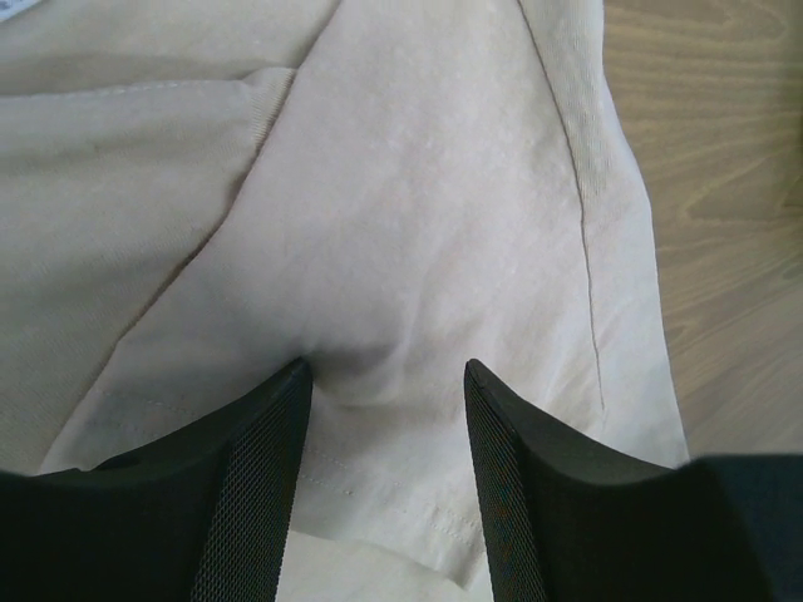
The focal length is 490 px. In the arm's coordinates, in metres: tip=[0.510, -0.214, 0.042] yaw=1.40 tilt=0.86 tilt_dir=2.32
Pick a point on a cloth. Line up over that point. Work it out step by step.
Cloth: pixel (389, 191)
Going straight down, the gripper lands at: (355, 354)
Gap right in the picture: about 0.013 m
Gap up in the picture: about 0.053 m
Picture right, in the arm's axes = (cos(yaw), sin(yaw)) = (cos(1.40), sin(1.40)) = (0.170, 0.985)
Picture up, in the arm's axes = (-sin(yaw), cos(yaw)) = (-0.985, 0.170)
Move = gap right * picture right + gap up * picture up = 0.013 * (0.170, 0.985) + 0.053 * (-0.985, 0.170) = (-0.050, 0.022) m
Goal = tip + move = (0.510, -0.214) + (-0.050, 0.022) = (0.460, -0.192) m
Length of the move = sqrt((-0.050)^2 + 0.022^2) = 0.055 m
Lined up before the move (within 0.02 m)? 0.055 >= 0.02, so no
